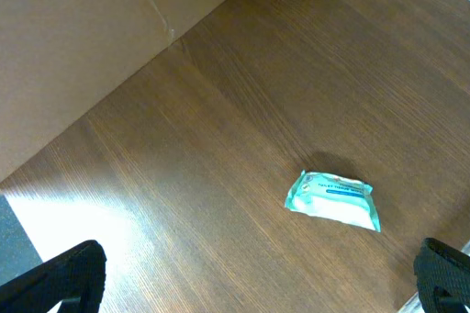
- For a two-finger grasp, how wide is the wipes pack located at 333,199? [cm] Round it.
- approx. 6 cm
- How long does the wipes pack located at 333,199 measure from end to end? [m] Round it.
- approx. 0.11 m
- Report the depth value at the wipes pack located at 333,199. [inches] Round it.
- approx. 15 in
